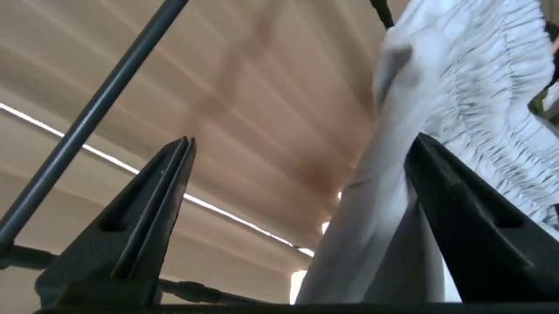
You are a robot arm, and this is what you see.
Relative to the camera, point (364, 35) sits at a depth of 102 centimeters.
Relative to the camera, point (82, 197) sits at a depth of 64 centimeters.
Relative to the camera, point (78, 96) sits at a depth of 57 centimeters.
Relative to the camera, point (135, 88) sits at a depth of 63 centimeters.
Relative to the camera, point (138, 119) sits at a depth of 66 centimeters.
